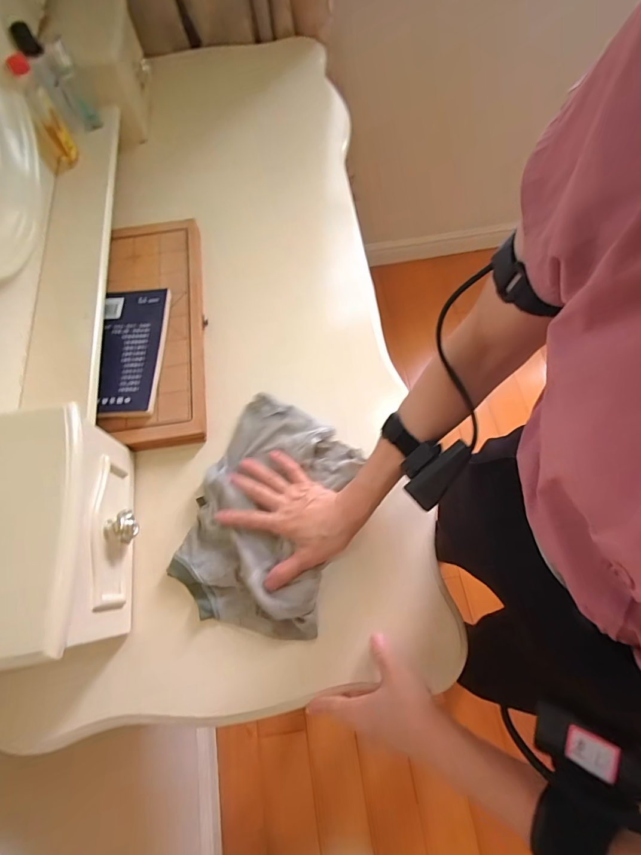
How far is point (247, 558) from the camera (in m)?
0.437
